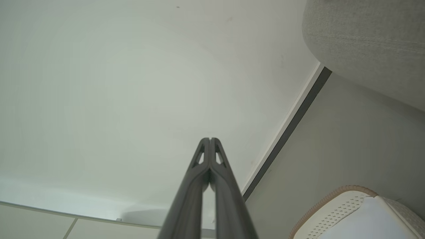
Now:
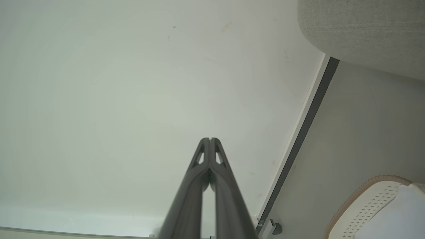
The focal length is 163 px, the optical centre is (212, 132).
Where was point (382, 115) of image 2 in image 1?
[360, 131]
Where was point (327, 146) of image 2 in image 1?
[305, 153]
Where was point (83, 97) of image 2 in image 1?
[65, 62]
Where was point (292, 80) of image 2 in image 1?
[283, 85]
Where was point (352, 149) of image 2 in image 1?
[327, 159]
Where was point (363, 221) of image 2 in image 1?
[327, 226]
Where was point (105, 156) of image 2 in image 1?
[80, 131]
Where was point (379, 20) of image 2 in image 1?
[380, 35]
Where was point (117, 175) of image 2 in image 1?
[90, 153]
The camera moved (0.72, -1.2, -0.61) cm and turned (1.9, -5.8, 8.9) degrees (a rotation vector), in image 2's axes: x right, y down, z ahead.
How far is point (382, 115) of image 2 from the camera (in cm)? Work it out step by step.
Match in image 1: (360, 131)
Lens distortion: too large to triangulate
Estimated depth ≈ 42.8 cm
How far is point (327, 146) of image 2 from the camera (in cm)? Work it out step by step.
Match in image 1: (305, 153)
Lens distortion: small
Corrected for the turn = (305, 153) rotated by (-1.9, 5.8, -8.9) degrees = (331, 143)
Parallax in x = 331 - 327 = 4 px, too small to triangulate
Estimated depth ≈ 61.9 cm
